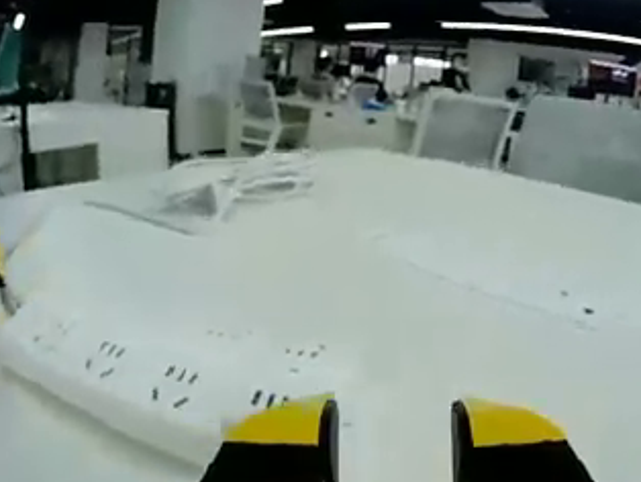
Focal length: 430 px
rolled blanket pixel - not in this picture
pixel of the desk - (x=605, y=403)
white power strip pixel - (x=166, y=378)
